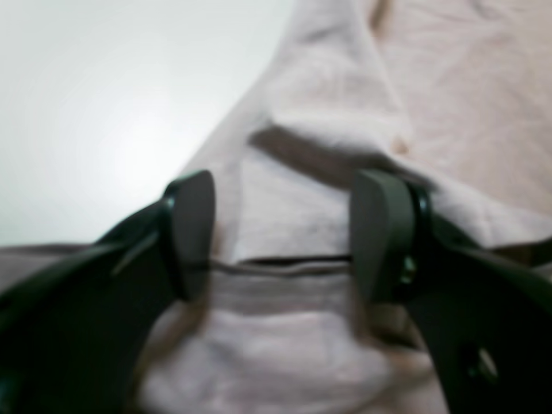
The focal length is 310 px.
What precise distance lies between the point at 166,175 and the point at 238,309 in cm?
7.1

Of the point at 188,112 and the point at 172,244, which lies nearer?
the point at 172,244

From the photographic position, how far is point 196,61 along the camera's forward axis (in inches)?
6.80

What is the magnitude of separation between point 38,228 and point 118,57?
93 mm

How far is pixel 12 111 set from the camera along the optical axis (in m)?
0.143

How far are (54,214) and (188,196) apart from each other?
76mm

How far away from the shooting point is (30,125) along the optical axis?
0.142 meters

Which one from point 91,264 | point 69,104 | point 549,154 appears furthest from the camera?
point 549,154

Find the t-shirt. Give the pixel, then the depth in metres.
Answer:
(487, 115), 0.210 metres

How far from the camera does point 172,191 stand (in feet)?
0.288

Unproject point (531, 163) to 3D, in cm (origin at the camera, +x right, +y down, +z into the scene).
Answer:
(17.5, -3.0, 20.7)

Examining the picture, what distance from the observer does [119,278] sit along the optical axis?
0.069 m

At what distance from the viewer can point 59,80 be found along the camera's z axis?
15.2 cm

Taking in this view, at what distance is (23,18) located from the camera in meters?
0.159

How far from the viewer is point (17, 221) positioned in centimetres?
12.9

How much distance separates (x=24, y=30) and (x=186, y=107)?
8.7cm

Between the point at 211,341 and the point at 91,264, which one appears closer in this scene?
the point at 91,264

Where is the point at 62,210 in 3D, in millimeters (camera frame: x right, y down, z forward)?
(-89, 2, 134)
